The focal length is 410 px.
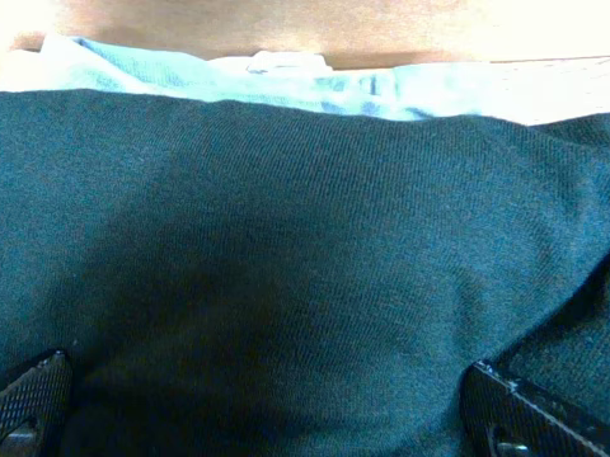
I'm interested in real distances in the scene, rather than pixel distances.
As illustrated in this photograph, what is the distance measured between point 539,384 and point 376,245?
1.86 inches

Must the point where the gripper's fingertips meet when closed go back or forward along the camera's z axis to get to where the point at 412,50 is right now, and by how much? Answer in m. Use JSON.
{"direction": "forward", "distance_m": 0.144}

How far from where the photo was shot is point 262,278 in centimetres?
9.2

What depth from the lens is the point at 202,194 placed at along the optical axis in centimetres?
9.8

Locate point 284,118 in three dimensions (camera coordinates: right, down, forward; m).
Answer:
(-0.006, -0.029, 0.110)

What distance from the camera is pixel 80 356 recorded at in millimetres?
90

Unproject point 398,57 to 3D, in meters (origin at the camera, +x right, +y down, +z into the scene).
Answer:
(0.054, -0.100, 0.245)

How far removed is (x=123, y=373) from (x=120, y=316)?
0.013m

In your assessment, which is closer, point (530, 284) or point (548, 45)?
point (530, 284)

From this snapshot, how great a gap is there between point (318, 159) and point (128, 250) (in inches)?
2.00

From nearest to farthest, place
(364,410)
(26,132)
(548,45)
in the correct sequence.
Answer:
(364,410)
(26,132)
(548,45)

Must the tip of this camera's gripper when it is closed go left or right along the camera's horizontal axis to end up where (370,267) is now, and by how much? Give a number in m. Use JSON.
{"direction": "right", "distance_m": 0.023}

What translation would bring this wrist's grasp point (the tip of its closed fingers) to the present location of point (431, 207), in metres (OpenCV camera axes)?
(0.038, -0.039, 0.003)

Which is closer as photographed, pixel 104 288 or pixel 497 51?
pixel 104 288

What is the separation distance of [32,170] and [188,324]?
59 millimetres

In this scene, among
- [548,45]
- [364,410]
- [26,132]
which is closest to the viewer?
[364,410]

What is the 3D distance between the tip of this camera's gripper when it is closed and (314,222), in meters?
0.037

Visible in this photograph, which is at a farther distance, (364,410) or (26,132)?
(26,132)

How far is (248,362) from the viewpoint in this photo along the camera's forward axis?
8.6cm

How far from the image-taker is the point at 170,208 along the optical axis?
97 millimetres

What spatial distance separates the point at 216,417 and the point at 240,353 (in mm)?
14

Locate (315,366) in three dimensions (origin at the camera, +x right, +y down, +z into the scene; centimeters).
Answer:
(0.2, 2.9, 8.6)

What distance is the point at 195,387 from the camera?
0.281 ft

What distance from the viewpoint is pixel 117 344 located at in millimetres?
90

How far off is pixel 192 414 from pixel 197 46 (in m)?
0.205

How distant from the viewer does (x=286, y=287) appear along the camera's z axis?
91 millimetres

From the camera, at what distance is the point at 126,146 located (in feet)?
0.339
